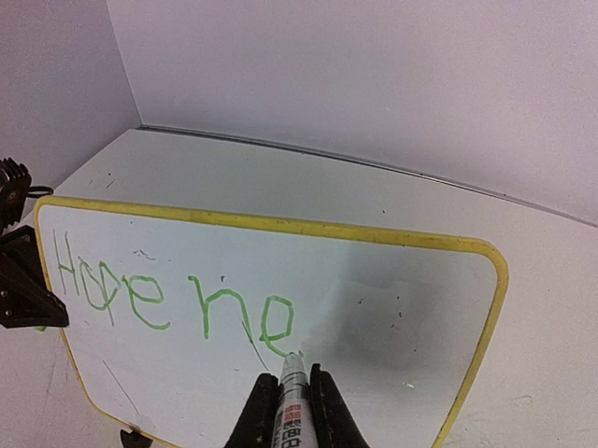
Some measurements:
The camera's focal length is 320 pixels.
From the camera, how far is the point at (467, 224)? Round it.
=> Approx. 41 cm.
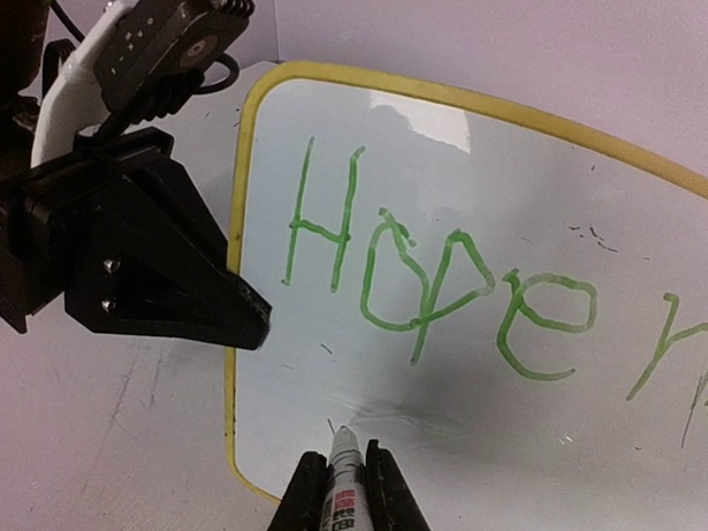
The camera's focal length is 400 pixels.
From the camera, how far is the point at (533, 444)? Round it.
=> Approx. 13 cm.
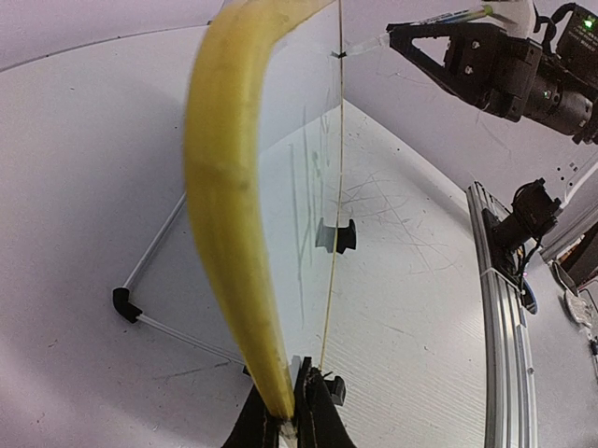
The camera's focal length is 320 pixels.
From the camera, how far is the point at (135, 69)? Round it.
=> Approx. 38 cm.
